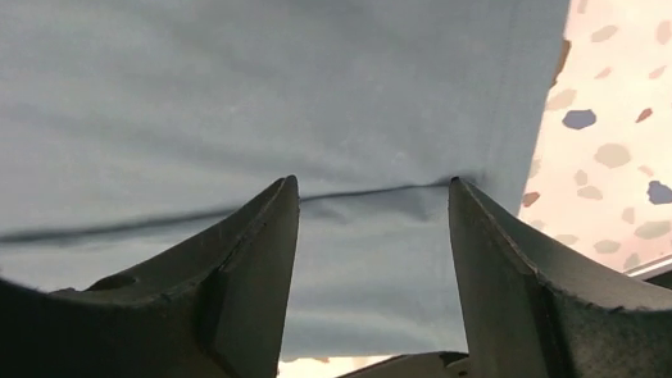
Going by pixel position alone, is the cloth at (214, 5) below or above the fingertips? In the photo, the cloth at (214, 5) is above the fingertips.
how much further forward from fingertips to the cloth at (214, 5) 89 millimetres more.
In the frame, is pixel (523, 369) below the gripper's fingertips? Yes.
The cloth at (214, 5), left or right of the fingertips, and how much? Maybe 65 millimetres to the left.
